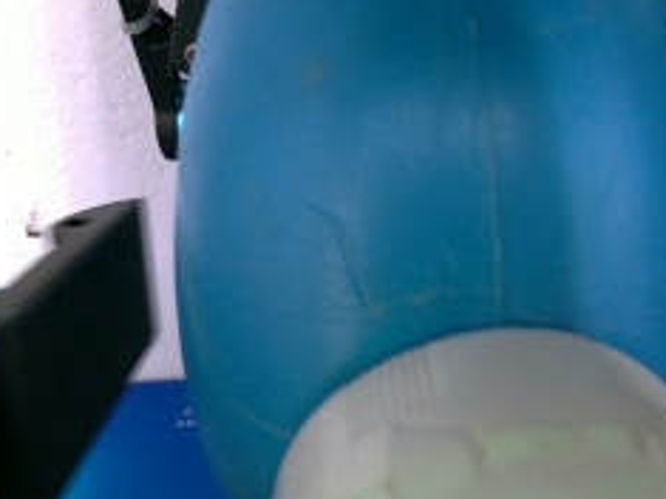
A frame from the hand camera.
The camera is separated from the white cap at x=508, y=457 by 42 millimetres.
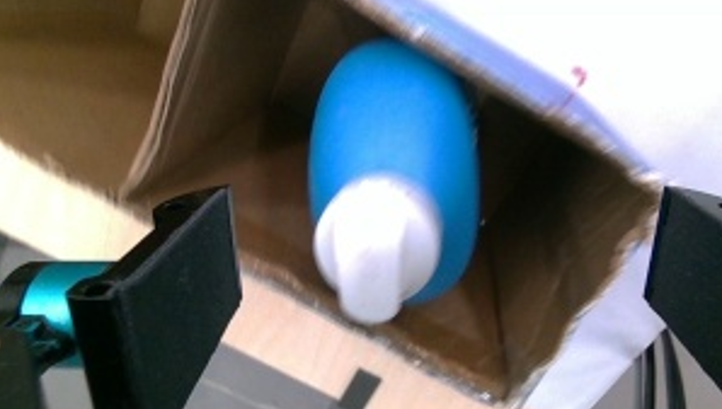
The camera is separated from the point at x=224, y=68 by 205 millimetres.
